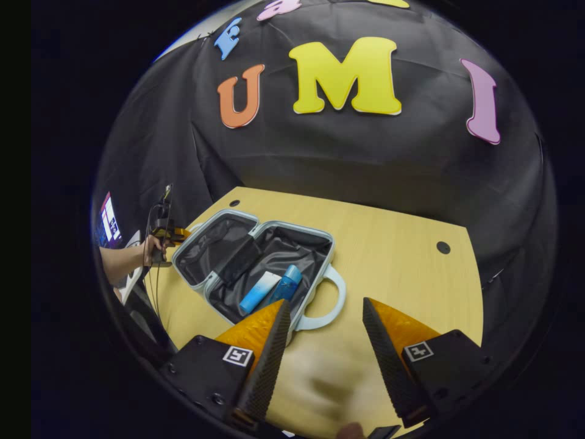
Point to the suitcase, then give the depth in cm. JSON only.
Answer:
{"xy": [256, 261], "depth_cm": 49.7}

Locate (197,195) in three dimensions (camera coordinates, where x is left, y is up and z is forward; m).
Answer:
(0.463, 0.141, 0.893)

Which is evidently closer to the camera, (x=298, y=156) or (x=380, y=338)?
(x=380, y=338)

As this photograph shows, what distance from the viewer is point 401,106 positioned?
0.446 metres

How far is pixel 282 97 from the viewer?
600 mm

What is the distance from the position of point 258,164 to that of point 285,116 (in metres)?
0.247

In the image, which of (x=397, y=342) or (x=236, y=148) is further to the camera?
(x=236, y=148)

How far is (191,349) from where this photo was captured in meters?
0.064

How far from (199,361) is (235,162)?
0.824 m

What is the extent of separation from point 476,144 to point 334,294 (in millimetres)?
691

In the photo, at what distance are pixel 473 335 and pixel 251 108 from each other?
1026 millimetres

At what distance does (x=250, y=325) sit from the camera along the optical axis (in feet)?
0.334

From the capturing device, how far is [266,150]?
2.451 feet

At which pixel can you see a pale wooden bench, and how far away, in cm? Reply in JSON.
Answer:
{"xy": [408, 268], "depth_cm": 44.4}

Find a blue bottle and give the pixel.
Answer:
[282,287]

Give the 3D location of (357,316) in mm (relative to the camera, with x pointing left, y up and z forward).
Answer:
(-136, -235, 369)

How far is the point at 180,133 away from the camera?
680 mm

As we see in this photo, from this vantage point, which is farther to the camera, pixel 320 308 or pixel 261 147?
pixel 261 147

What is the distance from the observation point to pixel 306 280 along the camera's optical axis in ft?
1.383

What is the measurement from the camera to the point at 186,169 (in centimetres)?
79.4
